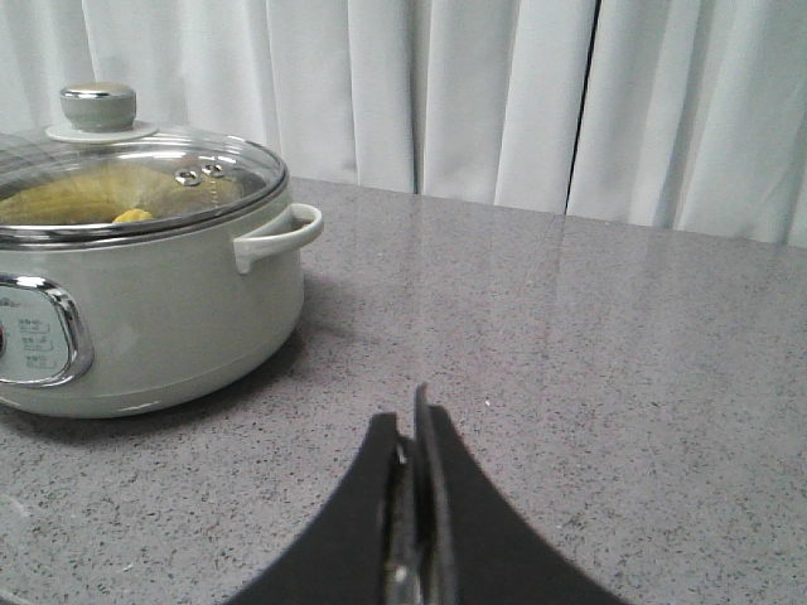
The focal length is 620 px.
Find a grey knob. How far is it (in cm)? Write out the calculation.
Position in the image: (93, 106)
Edges: (98, 82), (98, 131)
Apparent span = 131 - 82 = 49 px
Real span ≈ 3.6 cm
Depth = focal length × real span / apparent span = 620 × 3.6 / 49 = 45.6 cm
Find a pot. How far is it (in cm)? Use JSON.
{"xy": [153, 240], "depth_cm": 35.3}
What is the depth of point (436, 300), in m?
0.574
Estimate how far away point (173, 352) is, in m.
0.386
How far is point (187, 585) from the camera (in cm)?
31.1
